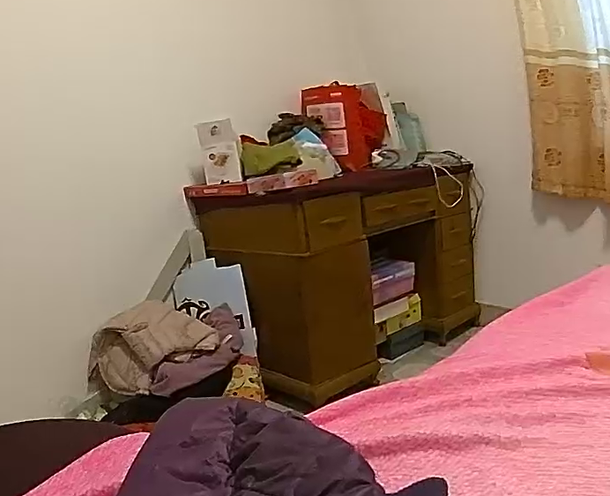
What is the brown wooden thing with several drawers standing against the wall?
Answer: A wooden desk
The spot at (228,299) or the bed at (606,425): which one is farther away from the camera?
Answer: The spot at (228,299)
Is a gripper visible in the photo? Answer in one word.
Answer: No
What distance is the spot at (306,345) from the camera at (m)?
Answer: 1.68 m
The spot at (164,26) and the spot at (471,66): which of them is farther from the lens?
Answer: The spot at (471,66)
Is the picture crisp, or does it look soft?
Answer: It looks somewhat soft, with fine details smeared.
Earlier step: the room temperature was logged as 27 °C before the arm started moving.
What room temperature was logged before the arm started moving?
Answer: The room temperature was logged as 27 °C.
